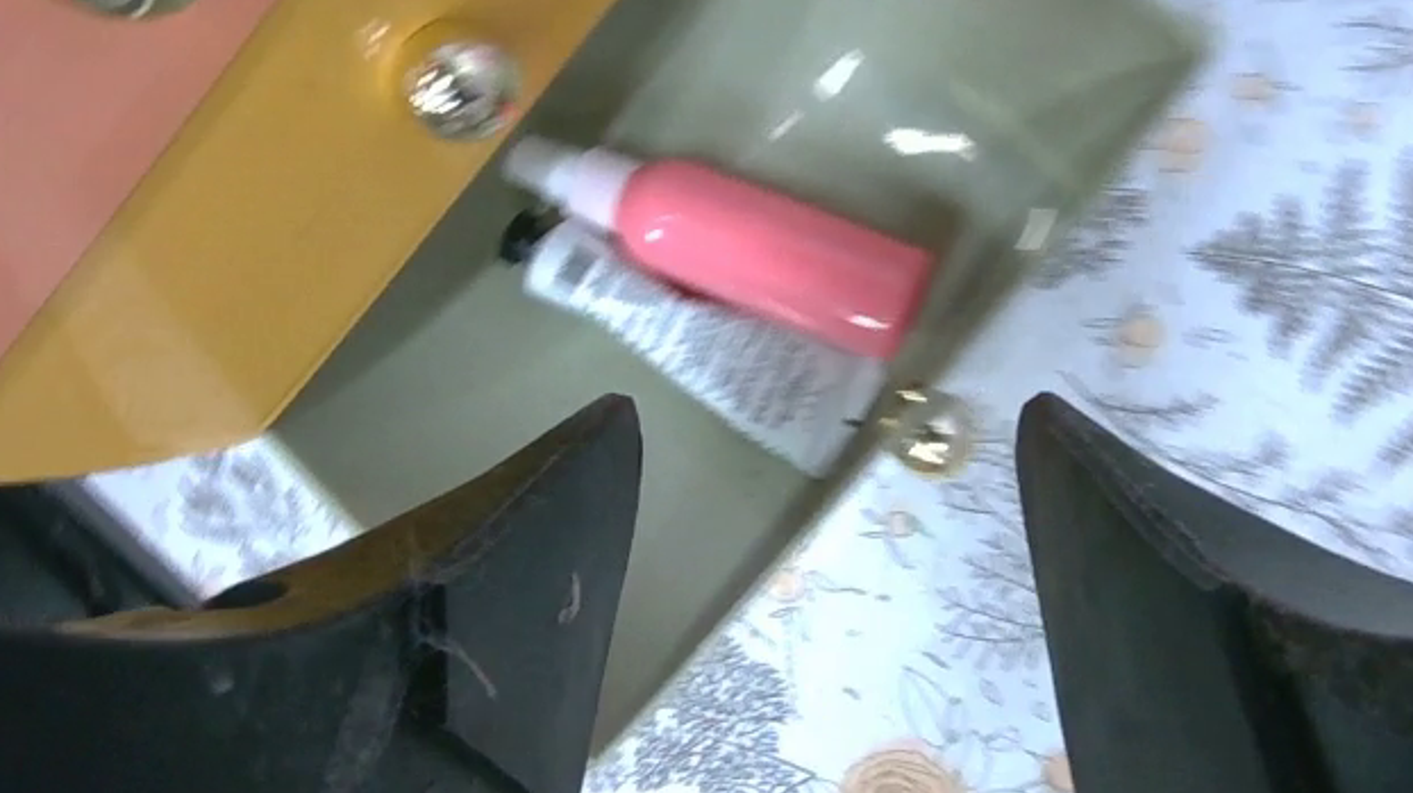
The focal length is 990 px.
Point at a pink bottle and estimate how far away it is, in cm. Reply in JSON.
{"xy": [732, 239], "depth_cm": 27.0}
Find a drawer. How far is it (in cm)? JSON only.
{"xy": [30, 96], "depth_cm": 13.5}
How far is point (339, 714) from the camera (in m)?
0.061
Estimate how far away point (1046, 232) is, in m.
0.295
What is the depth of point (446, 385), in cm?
27.9
